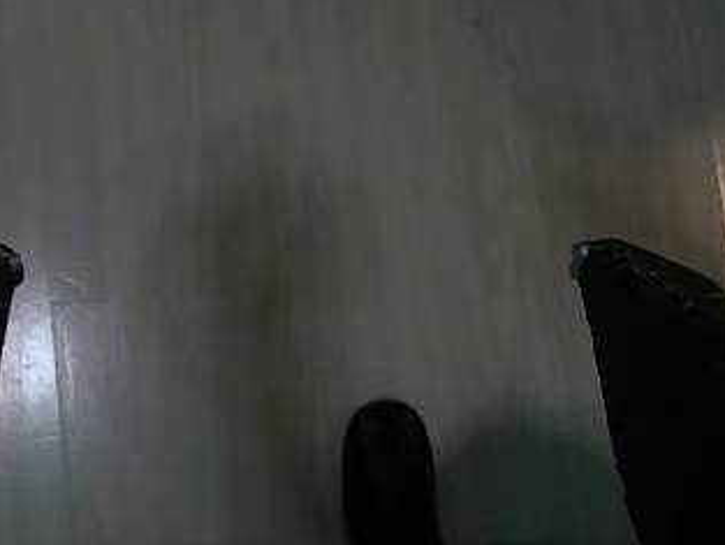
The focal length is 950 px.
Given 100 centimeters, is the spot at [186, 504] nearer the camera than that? Yes.
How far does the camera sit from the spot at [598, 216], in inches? About 31.8 inches from the camera.
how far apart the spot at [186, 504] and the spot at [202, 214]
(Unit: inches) Roughly 8.5 inches in a straight line.
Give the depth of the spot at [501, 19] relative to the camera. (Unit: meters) Maybe 0.785 meters.
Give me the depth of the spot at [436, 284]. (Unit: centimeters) Depth: 76.7 centimeters.
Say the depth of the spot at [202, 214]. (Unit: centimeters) Roughly 71.7 centimeters.
